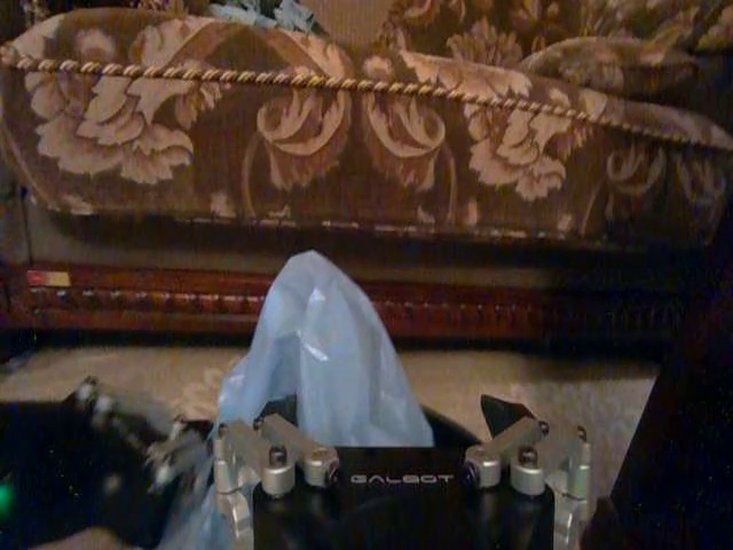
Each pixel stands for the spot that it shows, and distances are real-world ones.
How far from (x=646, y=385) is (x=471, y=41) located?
87.9 cm

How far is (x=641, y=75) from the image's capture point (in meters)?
0.84

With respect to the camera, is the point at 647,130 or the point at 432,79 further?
the point at 647,130

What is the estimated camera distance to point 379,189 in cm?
58.3

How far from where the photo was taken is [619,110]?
0.68 metres

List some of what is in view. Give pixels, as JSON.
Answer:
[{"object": "garbage bag", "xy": [318, 355]}]

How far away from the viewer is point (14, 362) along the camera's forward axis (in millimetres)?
667

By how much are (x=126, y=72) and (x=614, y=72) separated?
953 millimetres

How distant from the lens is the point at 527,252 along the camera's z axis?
785 millimetres

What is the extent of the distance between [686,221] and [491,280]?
1.261ft

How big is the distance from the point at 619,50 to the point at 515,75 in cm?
39.7

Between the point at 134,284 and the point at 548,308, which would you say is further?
the point at 548,308

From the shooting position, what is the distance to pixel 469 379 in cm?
83.1

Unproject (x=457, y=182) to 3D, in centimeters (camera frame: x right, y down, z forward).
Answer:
(14.3, -12.1, 60.7)

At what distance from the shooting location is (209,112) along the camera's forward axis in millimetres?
514

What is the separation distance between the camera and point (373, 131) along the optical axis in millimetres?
565

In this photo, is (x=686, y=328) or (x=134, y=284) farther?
(x=134, y=284)

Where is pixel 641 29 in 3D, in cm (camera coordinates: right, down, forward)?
(81.0, -56.4, 109.8)
